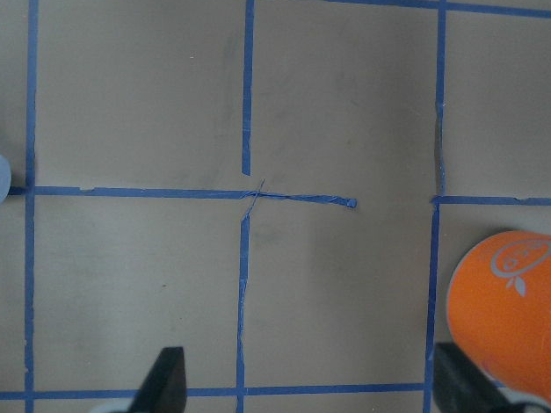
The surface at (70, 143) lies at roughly eighteen inches from the camera.
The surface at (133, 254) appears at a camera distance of nineteen inches.
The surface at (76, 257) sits nineteen inches from the camera.
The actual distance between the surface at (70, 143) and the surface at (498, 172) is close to twenty inches.
